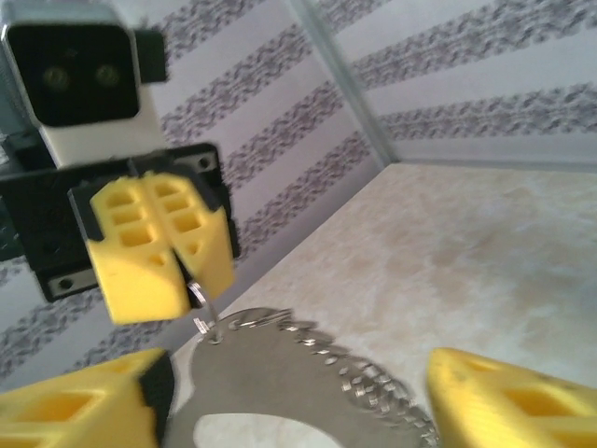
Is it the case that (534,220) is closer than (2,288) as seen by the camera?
Yes

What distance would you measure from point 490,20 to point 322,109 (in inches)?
15.63

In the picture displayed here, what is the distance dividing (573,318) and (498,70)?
366mm

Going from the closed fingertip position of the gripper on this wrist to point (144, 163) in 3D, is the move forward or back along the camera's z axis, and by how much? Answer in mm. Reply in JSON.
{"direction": "forward", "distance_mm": 77}

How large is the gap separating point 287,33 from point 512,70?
1.483 feet

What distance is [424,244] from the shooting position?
56.0cm

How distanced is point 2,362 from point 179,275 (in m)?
0.791

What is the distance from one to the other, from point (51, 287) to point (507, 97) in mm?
611

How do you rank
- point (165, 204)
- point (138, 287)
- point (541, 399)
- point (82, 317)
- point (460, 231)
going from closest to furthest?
point (541, 399), point (138, 287), point (165, 204), point (460, 231), point (82, 317)

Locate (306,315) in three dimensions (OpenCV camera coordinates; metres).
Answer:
(0.012, 0.140, 0.592)

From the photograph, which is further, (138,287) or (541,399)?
(138,287)

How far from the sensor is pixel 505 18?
0.472 metres

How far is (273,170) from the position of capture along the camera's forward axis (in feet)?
2.666

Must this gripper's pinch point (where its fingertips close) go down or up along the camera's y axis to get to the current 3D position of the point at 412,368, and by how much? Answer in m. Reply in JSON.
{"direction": "down", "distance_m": 0.119}

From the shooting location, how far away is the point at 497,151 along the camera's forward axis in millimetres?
629

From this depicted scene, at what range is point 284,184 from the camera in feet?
2.718

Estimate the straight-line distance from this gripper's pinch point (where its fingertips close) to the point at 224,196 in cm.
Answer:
13.6

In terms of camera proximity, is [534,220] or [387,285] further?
[387,285]

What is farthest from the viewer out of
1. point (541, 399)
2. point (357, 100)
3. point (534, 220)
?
point (357, 100)

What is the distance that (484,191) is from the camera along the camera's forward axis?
573mm

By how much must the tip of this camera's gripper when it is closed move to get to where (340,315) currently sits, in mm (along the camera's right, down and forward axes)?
(62, 94, 448)

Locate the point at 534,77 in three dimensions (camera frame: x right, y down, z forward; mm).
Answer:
(320, -204, 494)

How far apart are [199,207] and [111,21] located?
3.12 inches

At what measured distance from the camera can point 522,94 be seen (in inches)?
20.58

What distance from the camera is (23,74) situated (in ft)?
0.451

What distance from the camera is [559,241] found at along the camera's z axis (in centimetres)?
42.0

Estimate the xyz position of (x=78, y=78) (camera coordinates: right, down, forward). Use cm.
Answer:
(-9.0, -6.1, 14.8)
